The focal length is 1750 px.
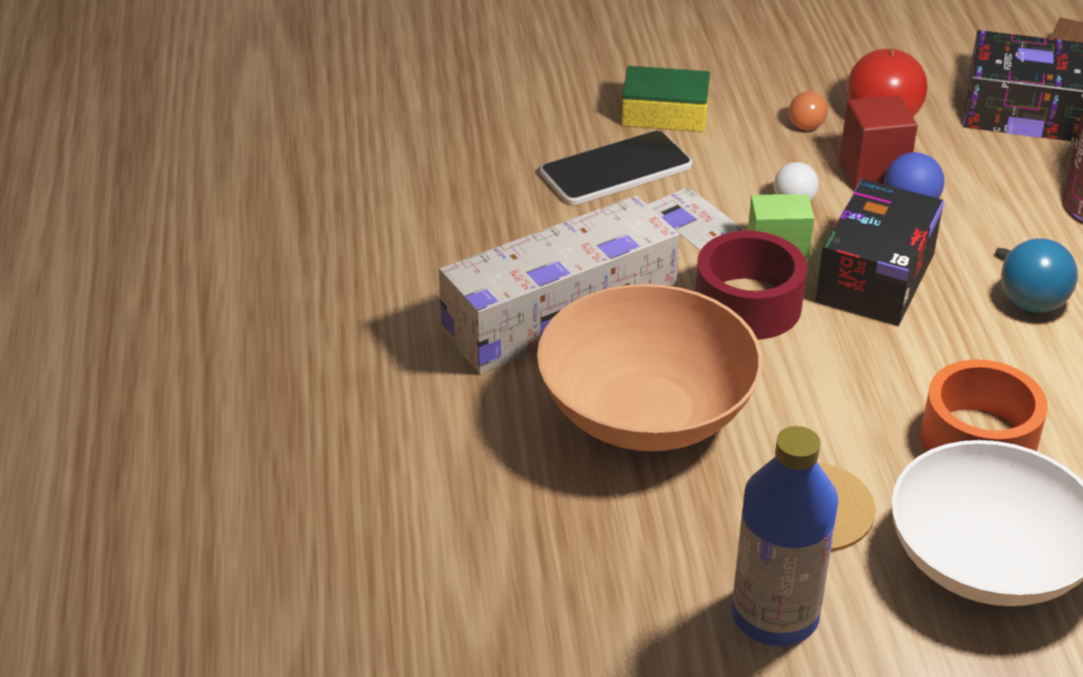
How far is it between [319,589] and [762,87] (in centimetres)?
81.0

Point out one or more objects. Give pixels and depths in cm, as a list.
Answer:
- ball (808,110): 177.4 cm

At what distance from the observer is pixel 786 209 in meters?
1.618

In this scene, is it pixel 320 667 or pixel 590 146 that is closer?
pixel 320 667

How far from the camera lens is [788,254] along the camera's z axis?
1.571 metres

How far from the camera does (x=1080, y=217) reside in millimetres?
1675

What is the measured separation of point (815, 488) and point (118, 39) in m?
1.074

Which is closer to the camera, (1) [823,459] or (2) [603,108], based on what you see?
(1) [823,459]

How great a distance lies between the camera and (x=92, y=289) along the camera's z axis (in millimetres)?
1605

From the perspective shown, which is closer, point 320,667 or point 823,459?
point 320,667

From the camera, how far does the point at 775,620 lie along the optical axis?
1.272m

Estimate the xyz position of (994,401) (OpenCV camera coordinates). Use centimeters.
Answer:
(38.1, 5.3, 147.1)

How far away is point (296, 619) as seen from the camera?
1.309m

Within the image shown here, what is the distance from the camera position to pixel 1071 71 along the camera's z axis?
1.773 m

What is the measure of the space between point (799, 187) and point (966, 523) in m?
0.422

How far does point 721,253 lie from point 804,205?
100 millimetres

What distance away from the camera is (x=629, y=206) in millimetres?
1581

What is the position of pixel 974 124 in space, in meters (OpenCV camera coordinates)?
(0.445, -0.220, 1.800)
